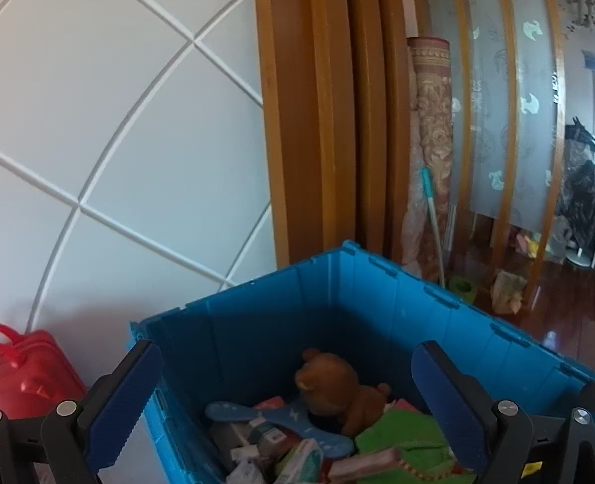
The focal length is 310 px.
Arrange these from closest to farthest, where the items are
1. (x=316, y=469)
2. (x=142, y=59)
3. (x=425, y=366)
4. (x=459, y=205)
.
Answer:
1. (x=425, y=366)
2. (x=316, y=469)
3. (x=142, y=59)
4. (x=459, y=205)

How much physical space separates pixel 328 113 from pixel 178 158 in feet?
1.176

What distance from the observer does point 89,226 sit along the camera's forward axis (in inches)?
20.74

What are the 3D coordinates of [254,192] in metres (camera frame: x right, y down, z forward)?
(-0.110, -0.128, 0.780)

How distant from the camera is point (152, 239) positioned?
0.632 metres

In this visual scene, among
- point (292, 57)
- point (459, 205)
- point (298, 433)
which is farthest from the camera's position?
point (459, 205)

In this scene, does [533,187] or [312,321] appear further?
[533,187]

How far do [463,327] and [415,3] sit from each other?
1434 mm

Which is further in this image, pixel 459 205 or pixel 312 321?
pixel 459 205

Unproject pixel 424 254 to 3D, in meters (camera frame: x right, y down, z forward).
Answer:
(0.529, 0.047, 1.197)

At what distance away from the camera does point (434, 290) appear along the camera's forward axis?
0.411m

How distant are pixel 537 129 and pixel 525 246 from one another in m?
2.194

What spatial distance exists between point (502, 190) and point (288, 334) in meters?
1.175

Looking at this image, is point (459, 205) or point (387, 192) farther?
point (459, 205)

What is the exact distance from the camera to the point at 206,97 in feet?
2.025

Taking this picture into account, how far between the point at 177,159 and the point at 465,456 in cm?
68.3

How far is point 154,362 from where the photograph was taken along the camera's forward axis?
0.100m

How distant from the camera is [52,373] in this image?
39.1 cm

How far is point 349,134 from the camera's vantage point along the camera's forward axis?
0.721 metres

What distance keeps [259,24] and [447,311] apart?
678 mm

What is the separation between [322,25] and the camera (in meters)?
0.583

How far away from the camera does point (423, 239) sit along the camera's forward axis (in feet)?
3.797

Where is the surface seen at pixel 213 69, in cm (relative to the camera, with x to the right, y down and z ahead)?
(-18.9, -39.7, 60.4)
